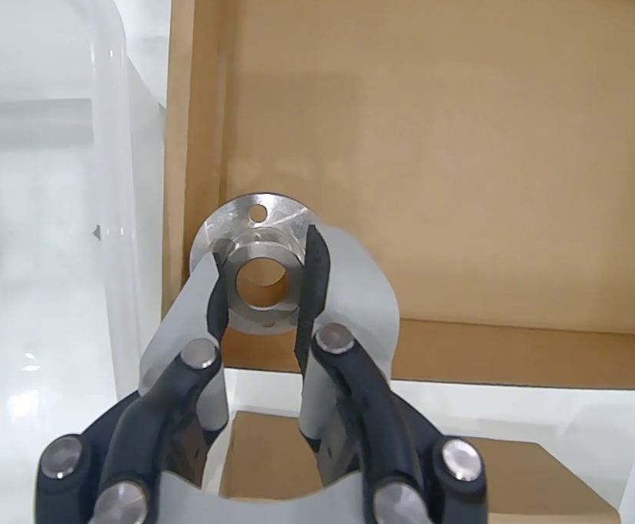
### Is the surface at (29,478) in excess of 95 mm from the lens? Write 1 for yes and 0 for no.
1

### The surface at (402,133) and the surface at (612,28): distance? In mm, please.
137

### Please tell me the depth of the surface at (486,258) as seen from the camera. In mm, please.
229

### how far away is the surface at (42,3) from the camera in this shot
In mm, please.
166

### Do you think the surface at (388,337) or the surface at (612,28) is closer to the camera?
surface at (388,337)

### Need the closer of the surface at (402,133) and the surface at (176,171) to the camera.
surface at (176,171)

